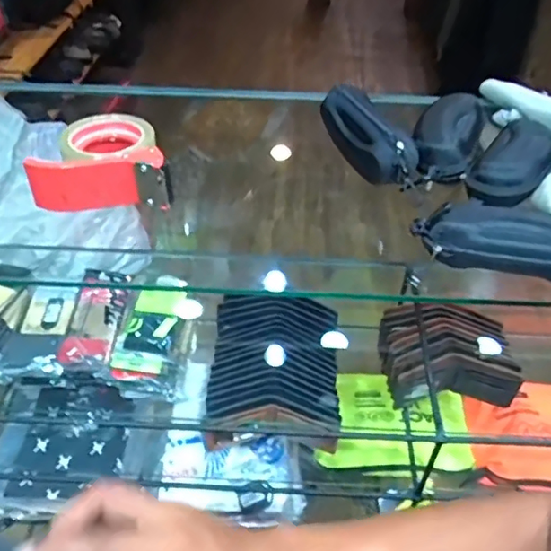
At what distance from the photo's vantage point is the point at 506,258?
19.78 inches

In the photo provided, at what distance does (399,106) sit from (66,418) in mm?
810

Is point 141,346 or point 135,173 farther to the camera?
point 141,346

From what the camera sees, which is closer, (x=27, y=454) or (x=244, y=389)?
(x=244, y=389)

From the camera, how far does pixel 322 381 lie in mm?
876

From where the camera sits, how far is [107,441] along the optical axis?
102.9 centimetres

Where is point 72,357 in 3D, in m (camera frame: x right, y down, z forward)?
(-0.342, 0.138, 0.926)

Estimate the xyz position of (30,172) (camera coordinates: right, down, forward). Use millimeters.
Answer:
(-254, -106, 569)

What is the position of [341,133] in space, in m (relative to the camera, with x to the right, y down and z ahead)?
(0.077, -0.167, 0.645)

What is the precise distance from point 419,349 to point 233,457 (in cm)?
39.1

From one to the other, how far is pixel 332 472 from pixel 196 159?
6.480ft

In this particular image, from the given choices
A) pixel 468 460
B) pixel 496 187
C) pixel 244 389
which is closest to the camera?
pixel 496 187

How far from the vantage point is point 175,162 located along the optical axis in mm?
2678

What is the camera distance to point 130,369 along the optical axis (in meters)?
0.908

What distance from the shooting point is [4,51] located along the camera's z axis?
2.272 meters

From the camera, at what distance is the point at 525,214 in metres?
0.533

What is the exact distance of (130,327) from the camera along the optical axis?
0.937 m

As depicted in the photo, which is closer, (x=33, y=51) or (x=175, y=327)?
(x=175, y=327)

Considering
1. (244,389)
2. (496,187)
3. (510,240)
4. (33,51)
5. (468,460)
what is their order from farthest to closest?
1. (33,51)
2. (468,460)
3. (244,389)
4. (496,187)
5. (510,240)

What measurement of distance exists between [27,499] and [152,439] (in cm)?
23.0

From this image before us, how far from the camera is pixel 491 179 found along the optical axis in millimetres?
567

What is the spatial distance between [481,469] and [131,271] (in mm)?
755

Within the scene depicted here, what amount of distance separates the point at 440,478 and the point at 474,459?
72 mm
